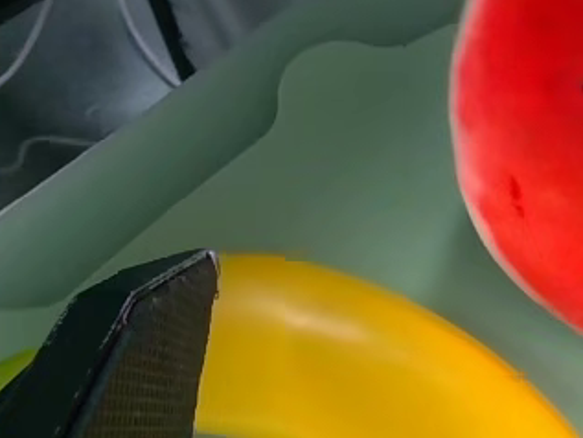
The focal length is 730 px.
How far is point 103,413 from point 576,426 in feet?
0.38

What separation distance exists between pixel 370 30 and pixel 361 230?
5.3cm

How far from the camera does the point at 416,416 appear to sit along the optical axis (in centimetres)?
12.7

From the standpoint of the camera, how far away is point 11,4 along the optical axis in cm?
33.7

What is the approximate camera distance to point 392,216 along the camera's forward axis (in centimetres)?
16.1

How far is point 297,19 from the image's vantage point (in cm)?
17.9

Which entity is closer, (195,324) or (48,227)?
(195,324)

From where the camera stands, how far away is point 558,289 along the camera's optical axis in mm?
145

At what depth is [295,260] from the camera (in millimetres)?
141

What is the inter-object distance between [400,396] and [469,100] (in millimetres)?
54

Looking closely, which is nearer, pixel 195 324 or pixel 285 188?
pixel 195 324

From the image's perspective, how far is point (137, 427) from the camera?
0.244ft

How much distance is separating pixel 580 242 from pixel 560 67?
0.04m

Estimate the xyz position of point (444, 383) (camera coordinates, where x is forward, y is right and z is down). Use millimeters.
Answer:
(128, 28, 30)

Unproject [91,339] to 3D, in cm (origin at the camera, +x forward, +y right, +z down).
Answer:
(7.3, -1.9, 1.2)

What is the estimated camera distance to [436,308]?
0.15 metres

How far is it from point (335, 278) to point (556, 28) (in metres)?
0.06

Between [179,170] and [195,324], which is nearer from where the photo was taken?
[195,324]

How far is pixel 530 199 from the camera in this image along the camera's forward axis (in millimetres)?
134

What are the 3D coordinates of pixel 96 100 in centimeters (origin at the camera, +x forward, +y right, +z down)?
(92.1, -23.2, -14.4)
